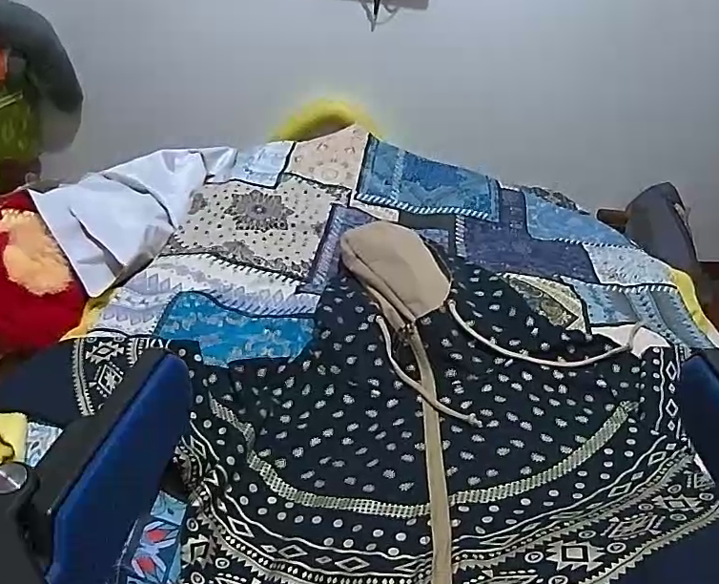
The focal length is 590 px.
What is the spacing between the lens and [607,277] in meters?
0.83

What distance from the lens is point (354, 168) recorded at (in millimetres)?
1041

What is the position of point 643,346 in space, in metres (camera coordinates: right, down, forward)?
(0.328, 0.074, 0.632)

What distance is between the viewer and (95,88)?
1724mm

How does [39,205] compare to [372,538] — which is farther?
[39,205]

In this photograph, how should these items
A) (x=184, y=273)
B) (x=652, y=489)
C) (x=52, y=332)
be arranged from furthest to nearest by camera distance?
(x=184, y=273) > (x=52, y=332) > (x=652, y=489)

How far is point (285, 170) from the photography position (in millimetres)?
1023

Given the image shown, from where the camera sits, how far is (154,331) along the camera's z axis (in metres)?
0.62

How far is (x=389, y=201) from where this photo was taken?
1017mm

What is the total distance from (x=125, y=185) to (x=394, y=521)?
0.79m

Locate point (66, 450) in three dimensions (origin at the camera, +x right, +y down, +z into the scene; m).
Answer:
(-0.048, 0.028, 0.086)

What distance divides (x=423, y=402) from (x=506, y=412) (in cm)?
8.8

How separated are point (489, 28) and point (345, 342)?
4.445 feet

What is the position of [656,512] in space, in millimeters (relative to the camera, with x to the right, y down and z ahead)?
(214, 176, 381)

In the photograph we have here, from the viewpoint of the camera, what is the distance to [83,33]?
1633mm

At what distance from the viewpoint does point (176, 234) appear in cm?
88.1

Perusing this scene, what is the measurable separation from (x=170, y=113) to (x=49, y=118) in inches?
18.32

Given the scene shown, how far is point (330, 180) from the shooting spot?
101.7 cm

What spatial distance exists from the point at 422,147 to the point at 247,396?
1.39 metres

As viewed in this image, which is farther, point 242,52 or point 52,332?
point 242,52

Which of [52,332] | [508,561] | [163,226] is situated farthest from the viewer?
[163,226]

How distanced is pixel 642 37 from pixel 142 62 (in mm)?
1641

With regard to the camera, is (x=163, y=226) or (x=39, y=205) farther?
(x=163, y=226)
